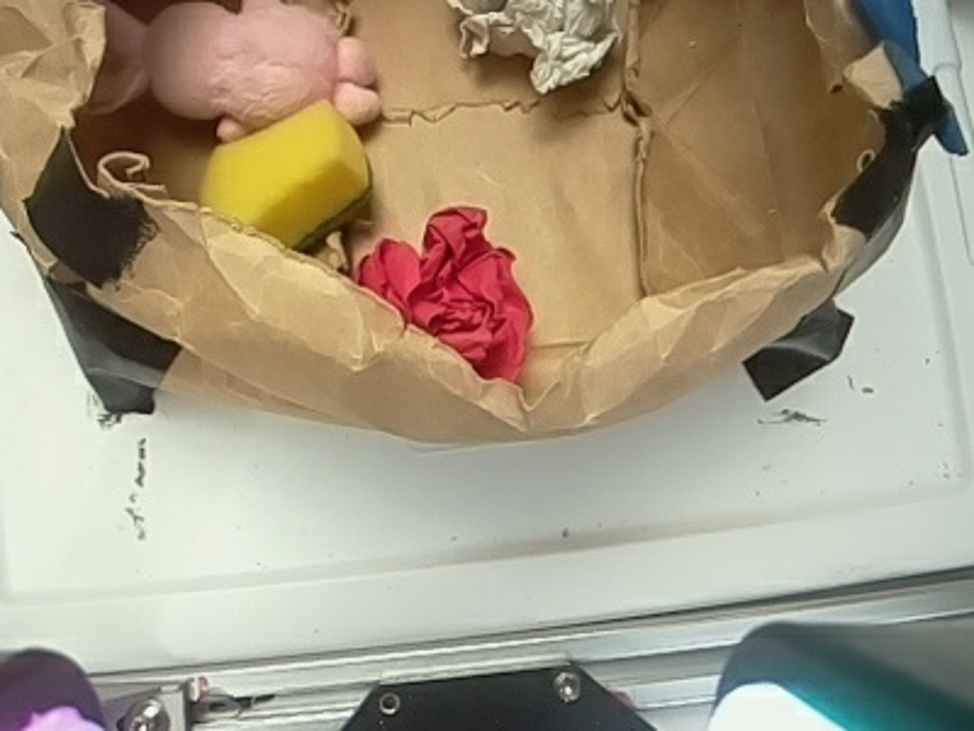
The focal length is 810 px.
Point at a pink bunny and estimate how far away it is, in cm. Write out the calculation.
Location: (244, 69)
Edges: (223, 7), (239, 135)
Apparent span = √((239 − 223)² + (135 − 7)²) = 129 px
True span ≈ 4.1 cm
Distance = focal length × true span ÷ apparent span = 810 × 4.1 ÷ 129 = 25.7 cm
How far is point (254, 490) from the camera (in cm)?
28.8
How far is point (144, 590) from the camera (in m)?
0.29
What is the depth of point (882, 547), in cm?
27.6
